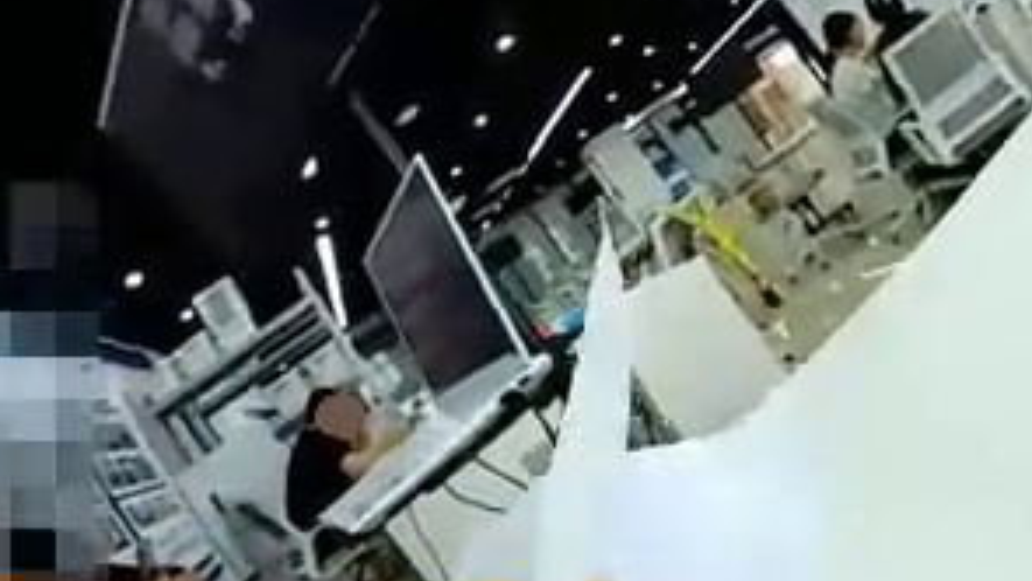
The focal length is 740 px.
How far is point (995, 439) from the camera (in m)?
0.320
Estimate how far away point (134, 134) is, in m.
0.994
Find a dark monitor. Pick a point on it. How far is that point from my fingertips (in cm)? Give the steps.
Where the fingertips would meet: at (593, 563), depth: about 12.8 cm
Dark monitor: at (432, 285), depth: about 86.8 cm
Ahead = object depth - fingertip depth = 86.8 - 12.8 = 74.0 cm
Right of the fingertips: about -13.0 cm
Down from the fingertips: about -2.8 cm
Total distance = sqrt(ahead^2 + right^2 + down^2) = sqrt(74.0^2 + (-13.0)^2 + (-2.8)^2) = 75.2 cm
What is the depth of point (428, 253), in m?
0.837
